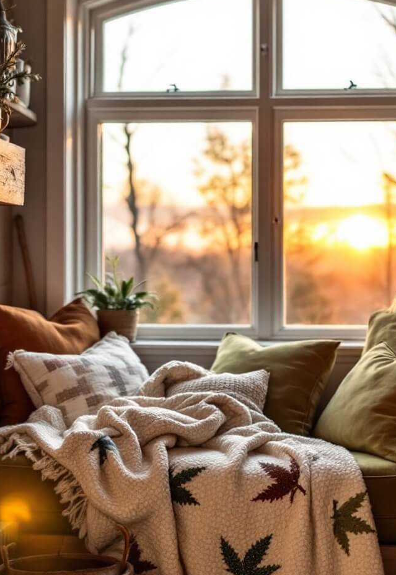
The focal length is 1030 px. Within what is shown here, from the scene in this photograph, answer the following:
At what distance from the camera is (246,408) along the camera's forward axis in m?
3.31

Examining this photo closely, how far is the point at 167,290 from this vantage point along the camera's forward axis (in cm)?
438

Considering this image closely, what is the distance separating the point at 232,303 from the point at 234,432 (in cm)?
119

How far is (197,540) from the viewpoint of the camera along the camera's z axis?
2854 millimetres

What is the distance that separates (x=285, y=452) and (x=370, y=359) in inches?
26.8

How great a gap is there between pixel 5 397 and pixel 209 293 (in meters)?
1.16

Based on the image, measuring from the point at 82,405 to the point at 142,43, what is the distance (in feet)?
5.73

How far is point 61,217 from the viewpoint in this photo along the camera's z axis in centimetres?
415

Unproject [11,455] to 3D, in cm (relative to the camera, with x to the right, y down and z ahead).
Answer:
(-59, 53, 321)

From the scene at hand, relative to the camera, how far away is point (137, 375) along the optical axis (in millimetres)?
3753

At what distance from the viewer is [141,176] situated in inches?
174

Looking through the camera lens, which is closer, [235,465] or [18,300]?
[235,465]

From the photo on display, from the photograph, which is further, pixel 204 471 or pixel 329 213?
pixel 329 213

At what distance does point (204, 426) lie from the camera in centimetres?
316

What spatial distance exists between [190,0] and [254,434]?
211cm

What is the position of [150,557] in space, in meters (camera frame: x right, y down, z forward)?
(-0.13, 0.76, 2.88)

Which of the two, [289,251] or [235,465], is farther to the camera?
[289,251]

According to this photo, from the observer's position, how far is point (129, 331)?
411cm

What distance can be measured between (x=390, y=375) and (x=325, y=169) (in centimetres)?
127

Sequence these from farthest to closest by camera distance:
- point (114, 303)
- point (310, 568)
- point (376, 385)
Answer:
point (114, 303) → point (376, 385) → point (310, 568)

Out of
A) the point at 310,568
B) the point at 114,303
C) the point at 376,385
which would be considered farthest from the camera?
the point at 114,303

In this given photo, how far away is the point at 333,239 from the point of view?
4.32 metres

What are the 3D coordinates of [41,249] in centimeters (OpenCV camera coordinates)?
(-63, -15, 417)
